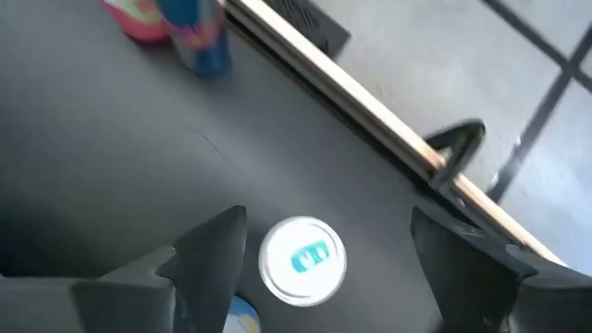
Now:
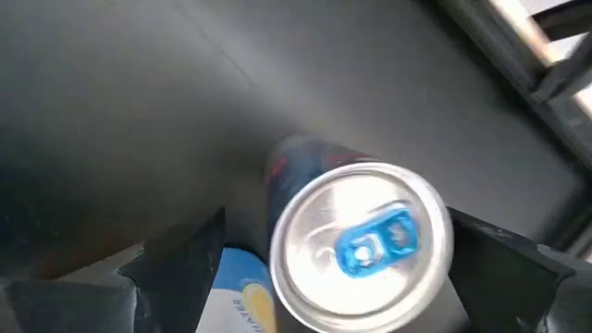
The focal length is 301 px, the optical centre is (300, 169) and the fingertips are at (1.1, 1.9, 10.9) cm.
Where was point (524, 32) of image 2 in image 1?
[419, 149]
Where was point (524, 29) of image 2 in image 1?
[419, 147]
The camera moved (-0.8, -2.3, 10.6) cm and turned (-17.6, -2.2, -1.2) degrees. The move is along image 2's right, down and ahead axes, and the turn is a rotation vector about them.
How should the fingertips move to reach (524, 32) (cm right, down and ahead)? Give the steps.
Same point in image 1: (419, 149)
Lens distortion: small
With the camera's turn undone = (419, 149) rotated by (17.6, 2.2, 1.2) degrees = (443, 53)
Disparity in x = 443 - 524 = -81 px
Pixels from centre = 443 - 300 = 143 px
Depth = (focal length * move right - pixels from centre * move ahead) / disparity = (301 * (-0.8) - 143 * 10.6) / (-81) = (-240.8 - 1515.8) / (-81) = -1756.6 / (-81) = 21.7 cm
Right of the camera ≈ 16.5 cm
Down from the camera ≈ -10.0 cm
From the fingertips = (right, down, depth) - fingertips = (16.5, -10.0, 21.7) - (1.1, 1.9, 10.9) = (15.4, -11.9, 10.8) cm
If I closed now, would that point be between the fingertips? no
